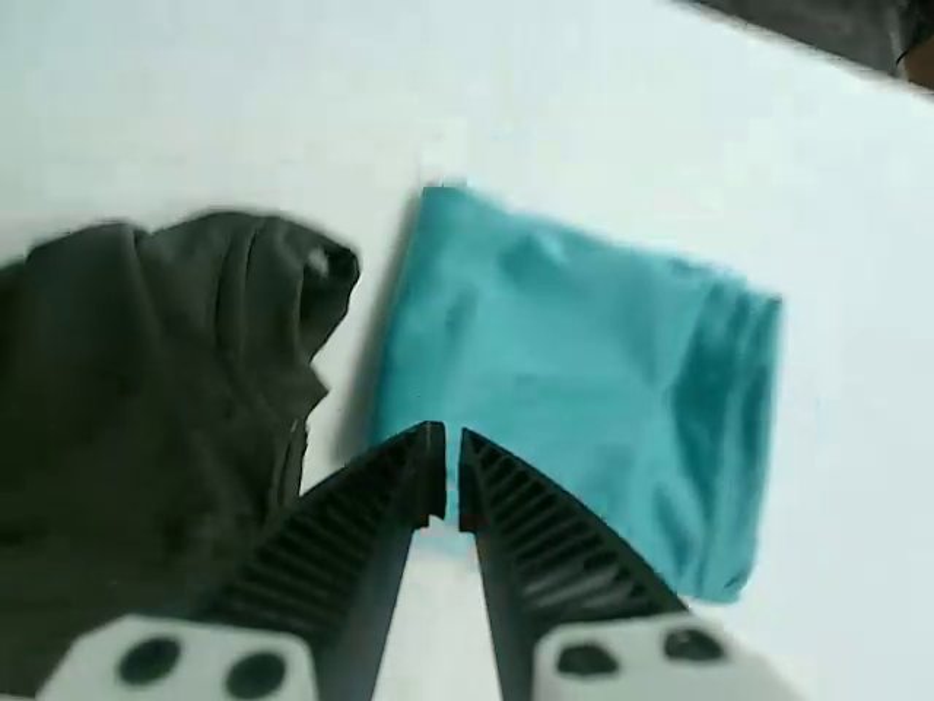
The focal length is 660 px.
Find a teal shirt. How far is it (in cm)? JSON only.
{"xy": [584, 365], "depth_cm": 26.7}
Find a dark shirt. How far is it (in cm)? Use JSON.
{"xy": [148, 409], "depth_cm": 21.7}
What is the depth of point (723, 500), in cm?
25.1
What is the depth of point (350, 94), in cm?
29.3
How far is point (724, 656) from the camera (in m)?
0.07
